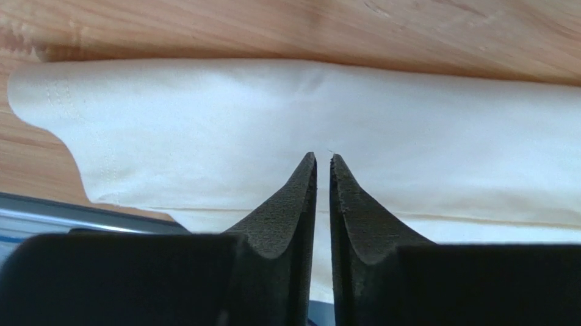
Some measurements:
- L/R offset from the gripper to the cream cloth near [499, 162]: 0.090 meters to the right.
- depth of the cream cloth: 0.202 meters.
